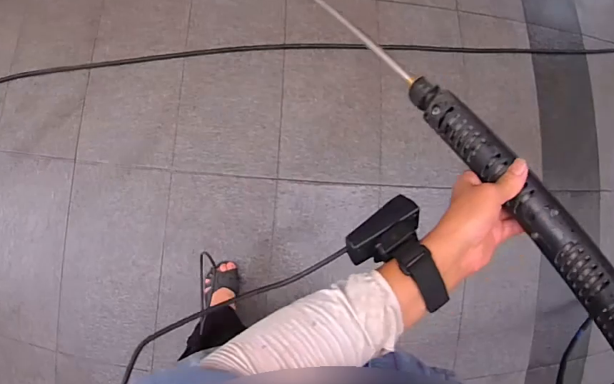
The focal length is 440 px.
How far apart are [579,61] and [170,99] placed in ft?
5.266

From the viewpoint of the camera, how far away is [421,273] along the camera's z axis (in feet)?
1.132

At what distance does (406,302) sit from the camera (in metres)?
0.340

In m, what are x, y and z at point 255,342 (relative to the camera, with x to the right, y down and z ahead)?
(-0.034, 0.112, 0.311)

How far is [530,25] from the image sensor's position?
147.4cm

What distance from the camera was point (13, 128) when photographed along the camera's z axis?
1.180 metres

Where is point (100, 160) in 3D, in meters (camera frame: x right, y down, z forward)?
(-0.606, -0.082, 1.196)

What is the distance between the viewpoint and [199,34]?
127.0 centimetres

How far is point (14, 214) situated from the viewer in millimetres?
1164

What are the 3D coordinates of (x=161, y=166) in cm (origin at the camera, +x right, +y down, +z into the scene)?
(-41.9, -7.1, 122.4)

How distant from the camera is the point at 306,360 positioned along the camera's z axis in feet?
1.008

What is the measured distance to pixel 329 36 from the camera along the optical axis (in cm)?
131.9

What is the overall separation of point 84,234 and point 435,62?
4.048ft

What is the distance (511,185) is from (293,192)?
3.000 ft

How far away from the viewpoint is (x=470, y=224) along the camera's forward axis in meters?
0.353
